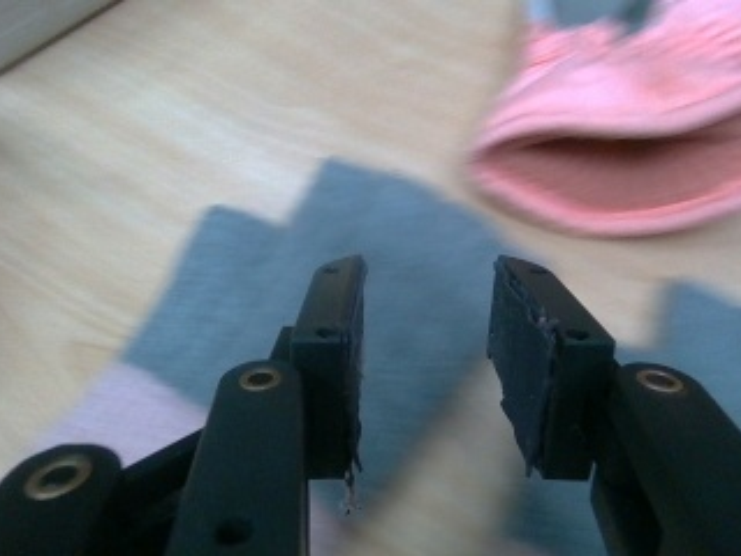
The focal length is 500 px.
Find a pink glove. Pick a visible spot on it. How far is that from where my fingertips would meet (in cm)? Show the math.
Where the fingertips would meet: at (418, 316), depth ≈ 11.2 cm
Pink glove: at (651, 130), depth ≈ 14.2 cm
Ahead = object depth - fingertip depth = 14.2 - 11.2 = 3.0 cm
Right of the fingertips ≈ 6.9 cm
Down from the fingertips ≈ -5.0 cm
Distance = √(ahead² + right² + down²) = √(3.0² + 6.9² + (-5.0)²) = 9.0 cm
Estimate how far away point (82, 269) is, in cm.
18.0
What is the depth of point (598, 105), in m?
0.150
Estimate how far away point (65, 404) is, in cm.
15.5
